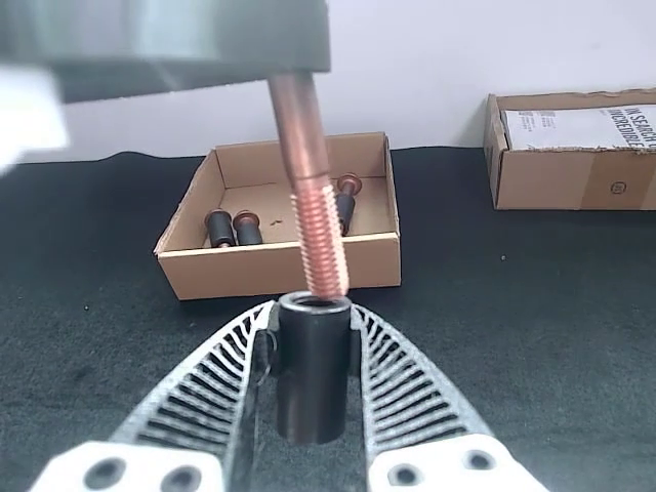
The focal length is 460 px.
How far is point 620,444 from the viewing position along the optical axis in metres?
0.202

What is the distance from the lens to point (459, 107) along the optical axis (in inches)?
15.88

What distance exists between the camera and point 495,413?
22.0 cm

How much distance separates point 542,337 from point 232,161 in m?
0.278

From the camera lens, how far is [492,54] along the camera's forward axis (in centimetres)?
37.7

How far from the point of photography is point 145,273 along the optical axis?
13.91 inches

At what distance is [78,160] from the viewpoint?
0.515 m

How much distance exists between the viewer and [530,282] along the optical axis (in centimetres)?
28.7

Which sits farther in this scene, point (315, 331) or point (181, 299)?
point (181, 299)

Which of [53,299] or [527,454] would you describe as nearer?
[527,454]

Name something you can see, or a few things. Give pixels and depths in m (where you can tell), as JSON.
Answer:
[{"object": "sleeve", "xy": [313, 363], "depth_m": 0.110}, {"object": "box", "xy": [278, 269], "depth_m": 0.287}, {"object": "bolt", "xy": [305, 174]}]

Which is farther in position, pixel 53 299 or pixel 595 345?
pixel 53 299

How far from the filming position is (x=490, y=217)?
34.3 cm

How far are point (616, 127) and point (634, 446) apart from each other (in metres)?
0.243

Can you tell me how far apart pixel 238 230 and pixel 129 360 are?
0.114 m

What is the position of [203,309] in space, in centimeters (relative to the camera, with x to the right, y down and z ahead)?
(-8.0, 4.7, 31.2)

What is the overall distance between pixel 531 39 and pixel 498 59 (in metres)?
0.027

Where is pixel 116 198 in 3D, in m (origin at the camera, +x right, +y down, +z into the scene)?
(-0.199, -0.039, 0.451)
